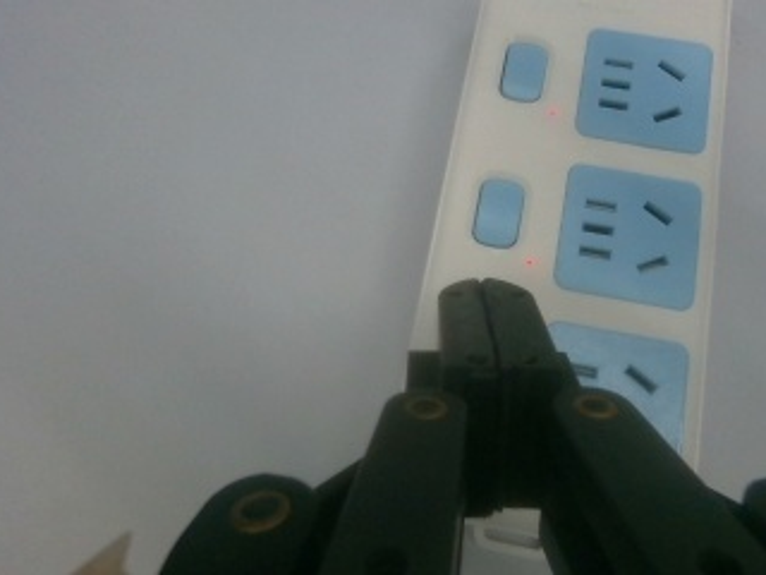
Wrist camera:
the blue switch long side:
1.8 cm
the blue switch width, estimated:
1.1 cm
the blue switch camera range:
13.6 cm
